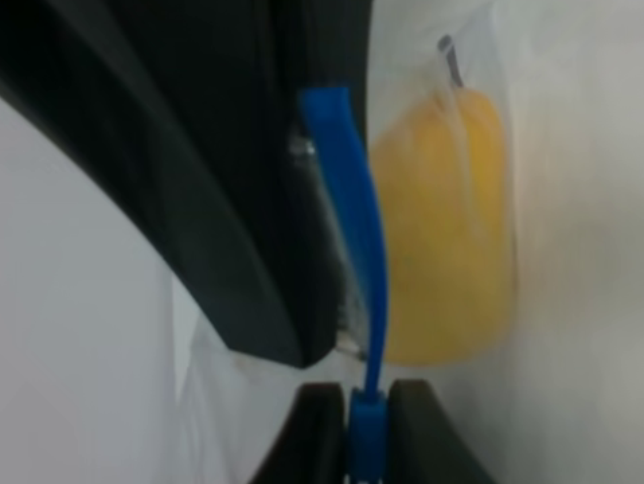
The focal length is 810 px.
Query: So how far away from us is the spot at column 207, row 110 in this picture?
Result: ~8.1 cm
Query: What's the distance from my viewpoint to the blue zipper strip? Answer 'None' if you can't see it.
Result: ~9.6 cm
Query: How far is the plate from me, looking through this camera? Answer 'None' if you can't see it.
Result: None
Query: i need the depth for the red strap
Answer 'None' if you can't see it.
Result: None
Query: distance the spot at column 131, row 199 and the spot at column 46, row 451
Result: ~36.3 cm
